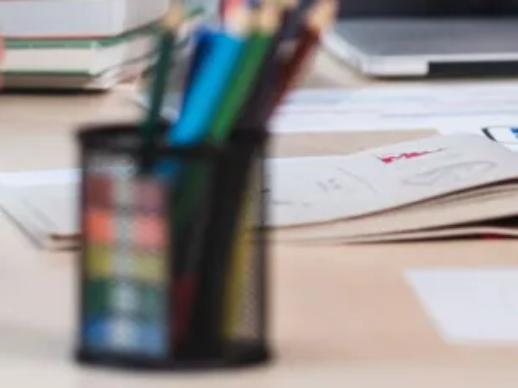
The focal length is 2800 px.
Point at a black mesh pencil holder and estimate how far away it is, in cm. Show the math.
Position in the image: (171, 252)
Endpoints: (162, 143), (181, 370)
Apparent size = sqrt((181 - 162)^2 + (370 - 143)^2) = 228 px
True size ≈ 9.1 cm
Distance from the camera = focal length * true size / apparent size = 2800 * 9.1 / 228 = 111.8 cm
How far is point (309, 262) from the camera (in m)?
1.280
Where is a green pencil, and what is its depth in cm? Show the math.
Position in the image: (162, 70)
Endpoints: (147, 140), (176, 2)
Apparent size = sqrt((176 - 147)^2 + (140 - 2)^2) = 141 px
True size ≈ 5.6 cm
Distance from the camera = focal length * true size / apparent size = 2800 * 5.6 / 141 = 111.2 cm
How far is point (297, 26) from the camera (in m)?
1.128
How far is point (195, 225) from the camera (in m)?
1.110
